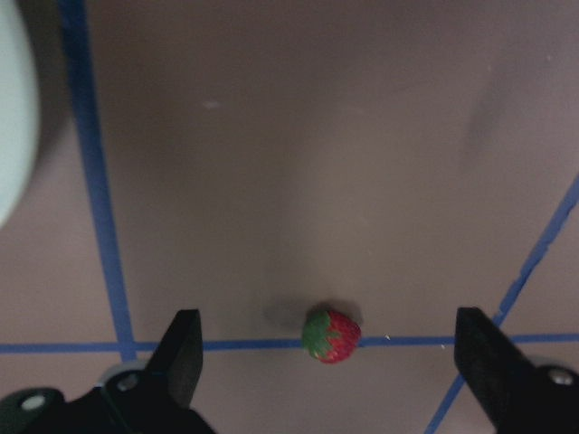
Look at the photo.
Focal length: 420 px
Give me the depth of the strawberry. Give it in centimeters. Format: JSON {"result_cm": 23.9}
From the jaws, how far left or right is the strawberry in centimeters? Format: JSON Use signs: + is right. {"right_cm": 0.6}
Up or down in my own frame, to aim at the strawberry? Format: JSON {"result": "down"}
